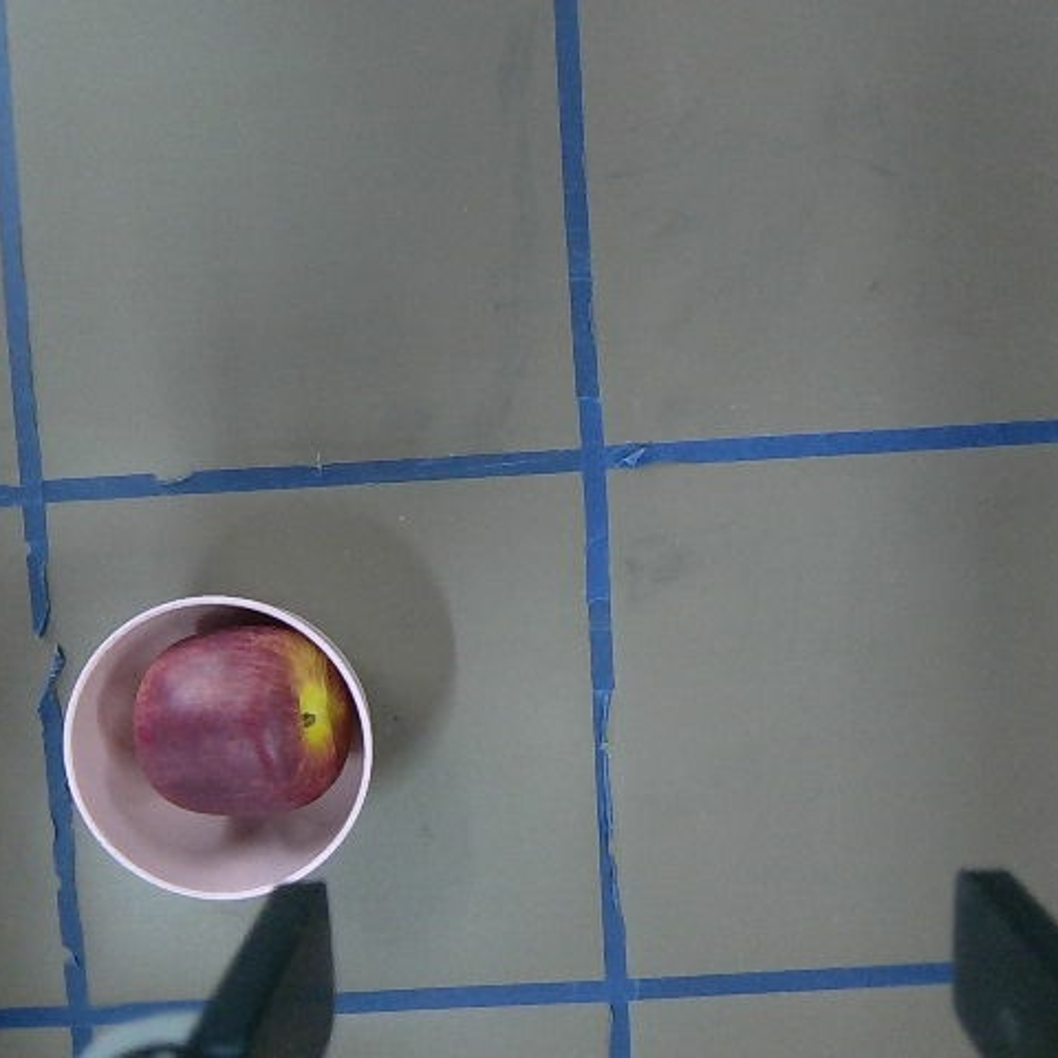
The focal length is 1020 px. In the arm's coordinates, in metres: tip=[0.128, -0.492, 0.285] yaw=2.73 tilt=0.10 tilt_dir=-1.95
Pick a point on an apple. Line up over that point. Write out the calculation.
Apple: pixel (243, 715)
Spot straight below the gripper: (596, 660)
Gap right in the image ≈ -0.130 m
Gap up in the image ≈ -0.008 m
Image right, in the arm's axes = (cos(yaw), sin(yaw)) = (cos(2.73), sin(2.73)) = (-0.916, 0.400)
Image up, in the arm's axes = (-sin(yaw), cos(yaw)) = (-0.400, -0.916)
Move = gap right × image right + gap up × image up = -0.130 × (-0.916, 0.400) + (-0.008) × (-0.400, -0.916) = (0.122, -0.045) m
Target = tip + move = (0.128, -0.492) + (0.122, -0.045) = (0.250, -0.537) m
Length of the move = √(0.122² + (-0.045)²) = 0.130 m
Lined up before the move (within 0.02 m)? 0.130 ≥ 0.02, so no
